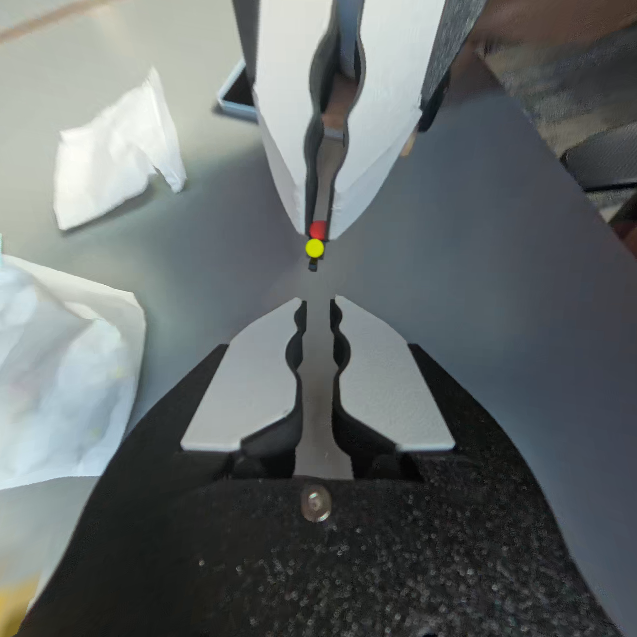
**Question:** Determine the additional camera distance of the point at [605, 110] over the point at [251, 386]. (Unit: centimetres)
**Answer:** 98.3 cm

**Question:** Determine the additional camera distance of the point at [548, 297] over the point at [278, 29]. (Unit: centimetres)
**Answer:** 8.3 cm

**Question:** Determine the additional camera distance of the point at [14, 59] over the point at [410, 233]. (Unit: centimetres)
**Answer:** 16.0 cm

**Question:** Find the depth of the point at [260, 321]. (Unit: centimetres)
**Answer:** 10.6 cm

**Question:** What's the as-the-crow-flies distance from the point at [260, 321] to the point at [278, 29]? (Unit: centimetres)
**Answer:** 10.6 cm

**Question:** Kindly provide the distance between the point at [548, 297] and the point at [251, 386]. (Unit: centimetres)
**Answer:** 20.3 cm

